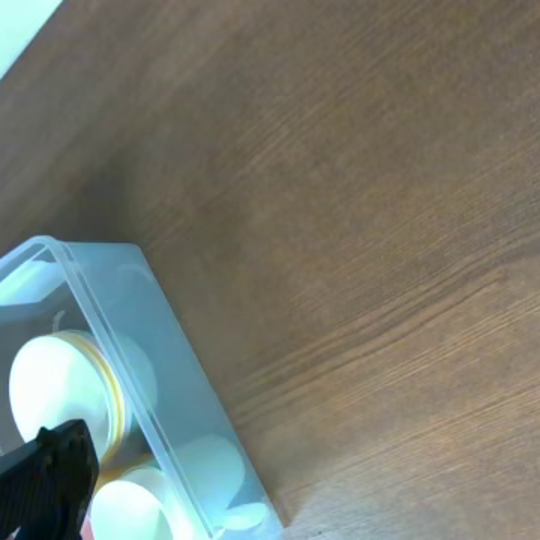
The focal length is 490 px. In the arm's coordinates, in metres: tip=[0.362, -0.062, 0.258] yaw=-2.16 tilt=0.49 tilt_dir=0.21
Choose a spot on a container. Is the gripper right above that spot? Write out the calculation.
Container: pixel (101, 293)
Where the gripper would land: (466, 285)
Offset right in the image ≈ -0.260 m
Offset up in the image ≈ -0.010 m
Image right, in the arm's axes = (cos(yaw), sin(yaw)) = (cos(-2.16), sin(-2.16)) = (-0.556, -0.831)
Image up, in the arm's axes = (-sin(yaw), cos(yaw)) = (0.831, -0.556)
Move = offset right * image right + offset up * image up = -0.260 * (-0.556, -0.831) + (-0.010) * (0.831, -0.556) = (0.136, 0.222) m
New position = tip + move = (0.362, -0.062) + (0.136, 0.222) = (0.498, 0.160) m
Length of the move = sqrt(0.136^2 + 0.222^2) = 0.260 m
Lined up (within 0.02 m)? 0.260 >= 0.02, so no
